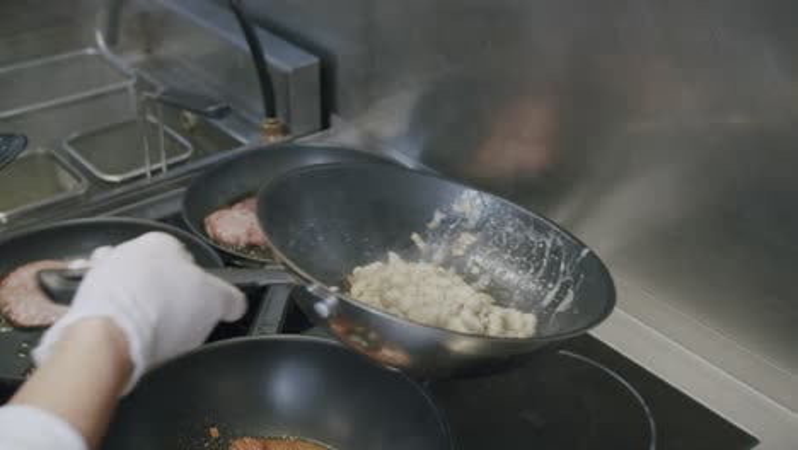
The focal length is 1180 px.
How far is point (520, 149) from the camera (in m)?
1.086
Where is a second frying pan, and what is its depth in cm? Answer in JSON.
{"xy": [251, 181], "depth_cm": 119.6}
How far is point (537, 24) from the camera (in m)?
1.028
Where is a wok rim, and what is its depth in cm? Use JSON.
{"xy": [422, 326], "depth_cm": 79.4}
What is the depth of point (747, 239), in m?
0.936
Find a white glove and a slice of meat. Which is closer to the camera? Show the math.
White glove: at (150, 300), depth ≈ 81.3 cm
Slice of meat: at (236, 225), depth ≈ 111.0 cm
Compare the depths: 81.3 < 111.0
Closer: white glove
